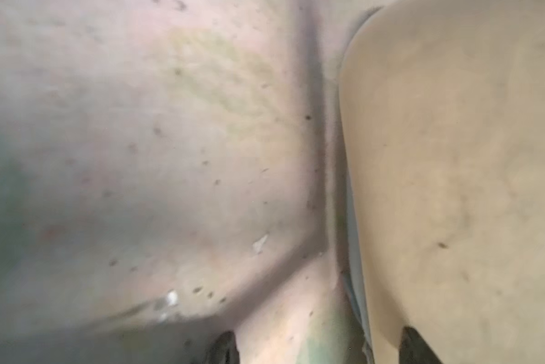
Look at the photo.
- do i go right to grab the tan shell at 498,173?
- Yes
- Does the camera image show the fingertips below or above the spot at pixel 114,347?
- Above
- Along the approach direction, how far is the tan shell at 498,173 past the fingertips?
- Around 6 millimeters
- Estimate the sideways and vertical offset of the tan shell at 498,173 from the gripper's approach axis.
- 46 millimeters right and 49 millimeters up
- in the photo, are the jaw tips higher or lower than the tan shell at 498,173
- Lower
